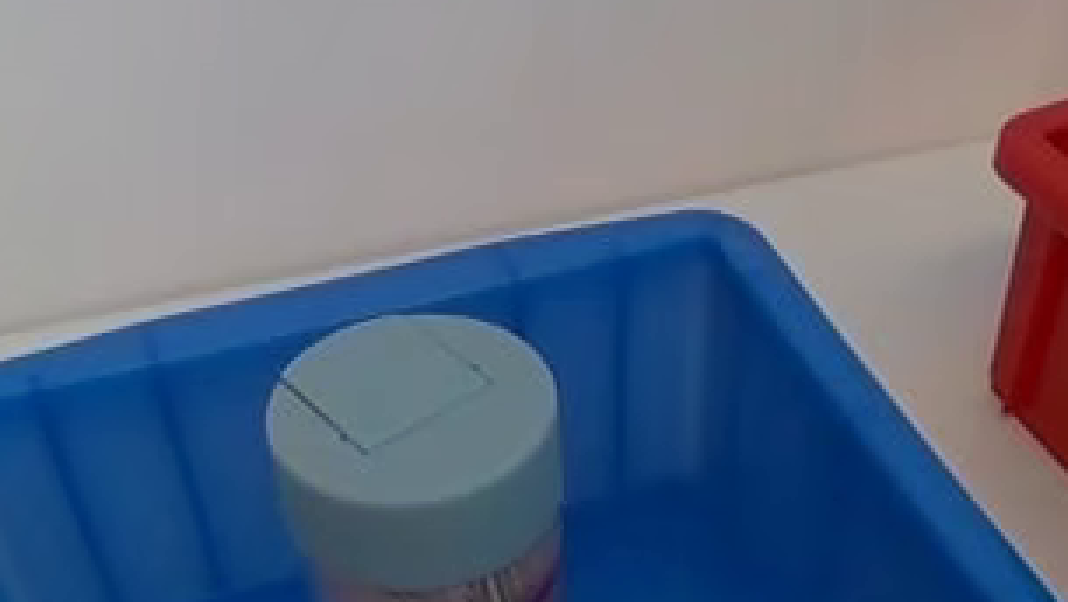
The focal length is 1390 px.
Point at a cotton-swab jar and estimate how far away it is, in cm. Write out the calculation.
Location: (414, 421)
Edges: (307, 556), (558, 541)
Apparent span = sqrt((558 - 307)^2 + (556 - 541)^2) = 251 px
Actual span ≈ 4.1 cm
Distance from the camera = focal length * actual span / apparent span = 1390 * 4.1 / 251 = 22.7 cm
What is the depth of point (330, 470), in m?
0.21
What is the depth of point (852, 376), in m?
0.25
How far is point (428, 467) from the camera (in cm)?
21.3
